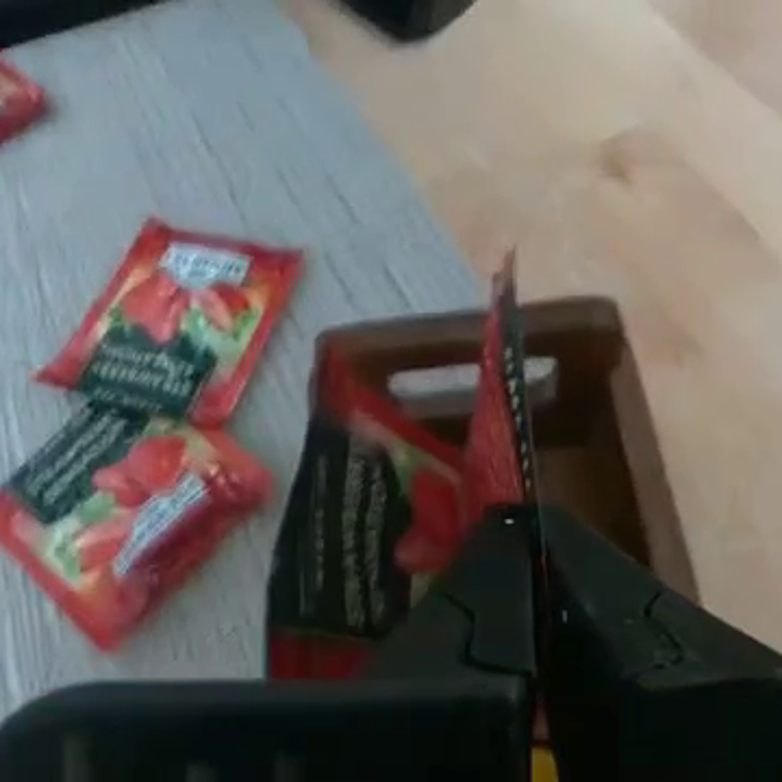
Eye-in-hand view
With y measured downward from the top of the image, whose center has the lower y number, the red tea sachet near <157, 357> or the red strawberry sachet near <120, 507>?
The red tea sachet
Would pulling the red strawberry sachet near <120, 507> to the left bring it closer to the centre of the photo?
No
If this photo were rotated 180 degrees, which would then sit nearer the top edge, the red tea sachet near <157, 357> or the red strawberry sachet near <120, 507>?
The red strawberry sachet
